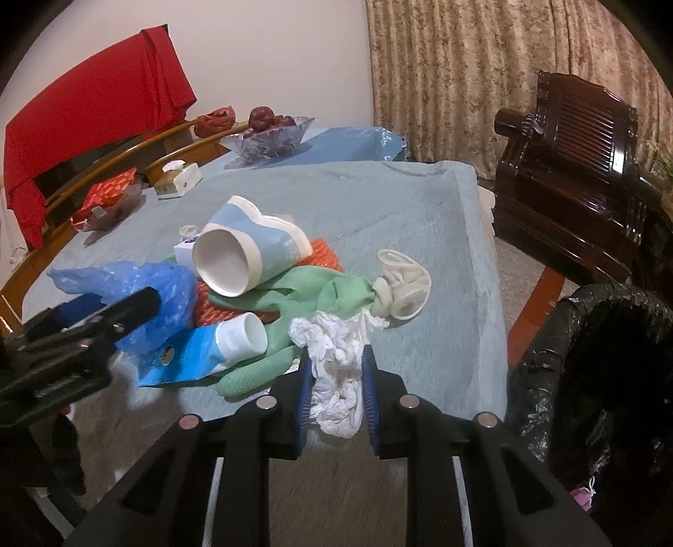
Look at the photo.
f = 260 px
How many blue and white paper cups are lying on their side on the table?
Just one.
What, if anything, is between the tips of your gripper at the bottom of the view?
A crumpled white piece of what looks like tissue is between my gripper's tips.
Which is at less depth: the spot at x=375, y=184 or the spot at x=245, y=283?
spot at x=245, y=283
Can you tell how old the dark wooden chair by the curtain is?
No, I can't tell the chair's age from this photo.
When you look at this photo, can you tell me which of the two, the spot at x=371, y=299 or the spot at x=422, y=446, is positioned farther away from the camera that took it?
spot at x=371, y=299
Find the depth of the blue packet @ x=189, y=358. (Unit: inches) Just the number.
6.3
